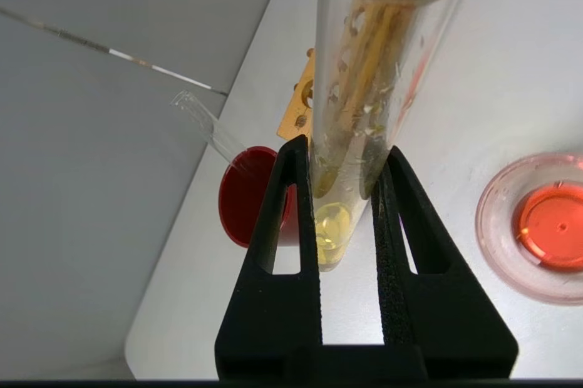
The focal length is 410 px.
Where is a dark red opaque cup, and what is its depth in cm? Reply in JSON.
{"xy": [246, 178], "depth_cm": 35.9}
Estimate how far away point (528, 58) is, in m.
0.296
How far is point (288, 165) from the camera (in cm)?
12.0
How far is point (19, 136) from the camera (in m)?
0.368
